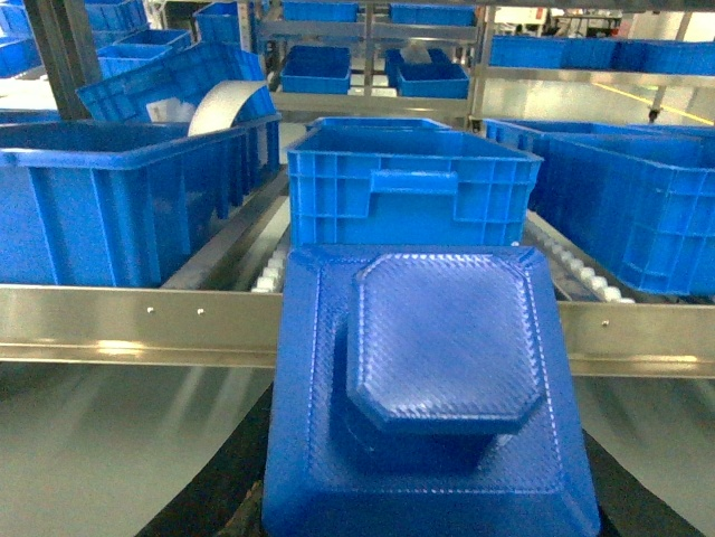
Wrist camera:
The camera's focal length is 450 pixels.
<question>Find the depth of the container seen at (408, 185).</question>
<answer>Roughly 53.5cm</answer>
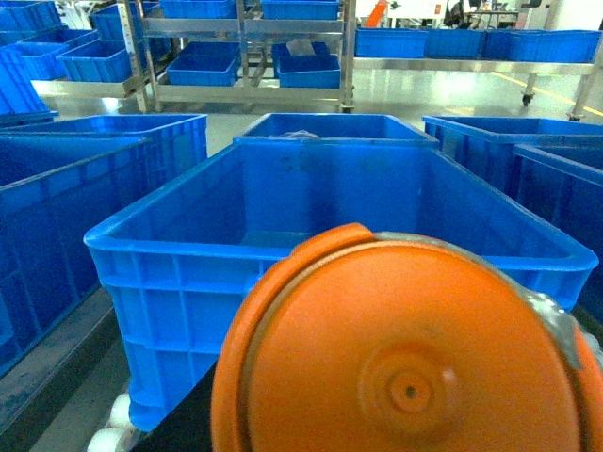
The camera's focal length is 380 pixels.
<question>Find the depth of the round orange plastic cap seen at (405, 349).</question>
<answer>Roughly 7.4cm</answer>
